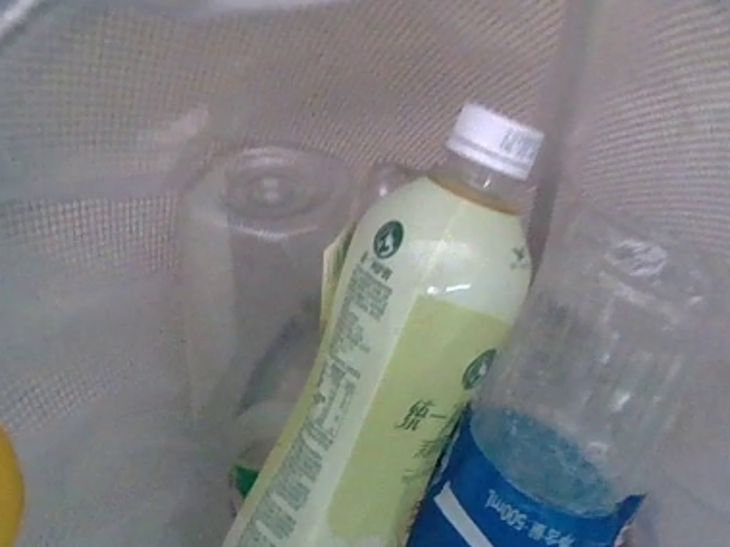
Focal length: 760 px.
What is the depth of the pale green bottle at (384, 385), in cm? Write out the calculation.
Actual size: about 5.3 cm
Endpoints: (317, 357), (457, 417)
Size in pixels = sqrt((457 - 317)^2 + (417 - 357)^2) = 152 px
Depth = focal length * actual size / size in pixels = 760 * 5.3 / 152 = 26.5 cm
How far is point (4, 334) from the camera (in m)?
0.225
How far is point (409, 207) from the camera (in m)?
0.253
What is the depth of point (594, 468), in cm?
26.2
